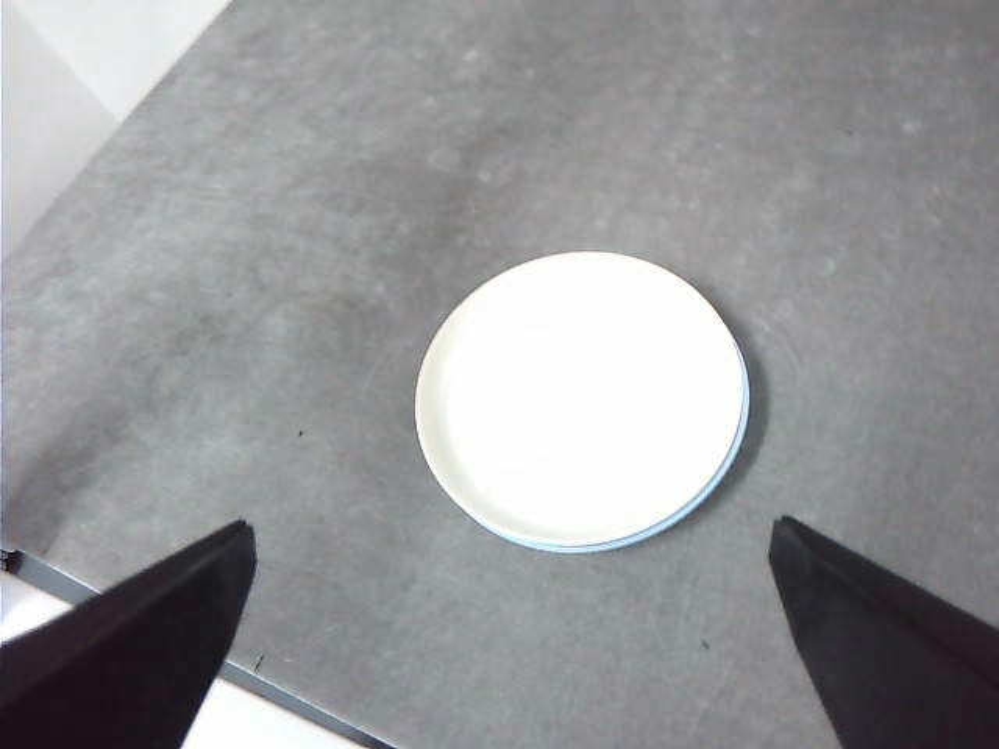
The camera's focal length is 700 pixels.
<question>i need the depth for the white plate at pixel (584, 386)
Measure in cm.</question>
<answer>47 cm.</answer>
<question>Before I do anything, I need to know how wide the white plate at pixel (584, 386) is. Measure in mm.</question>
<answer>202 mm.</answer>
